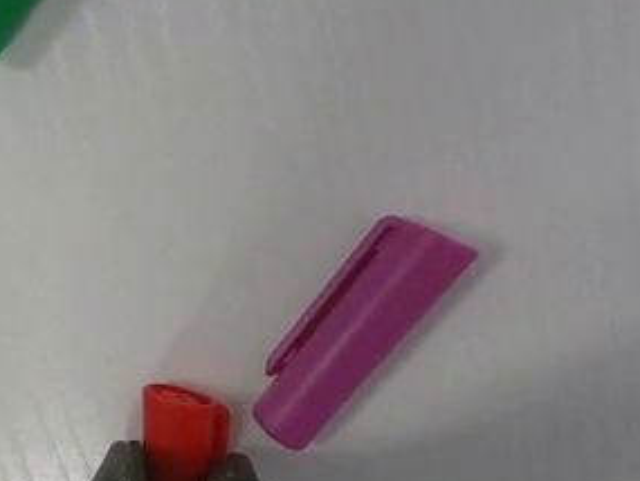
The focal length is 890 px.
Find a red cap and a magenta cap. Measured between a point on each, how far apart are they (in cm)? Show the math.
Red cap: at (187, 425), depth ≈ 14.1 cm
Magenta cap: at (405, 266), depth ≈ 13.1 cm
Offset in the image plane ≈ 4.1 cm
Depth offset = 14.1 − 13.1 = 1.0 cm
Straight-line distance = √(offset in the image plane² + depth offset²) = √(4.1² + 1.0²) = 4.2 cm
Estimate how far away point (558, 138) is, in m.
0.133
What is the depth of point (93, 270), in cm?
14.4
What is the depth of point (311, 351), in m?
0.138
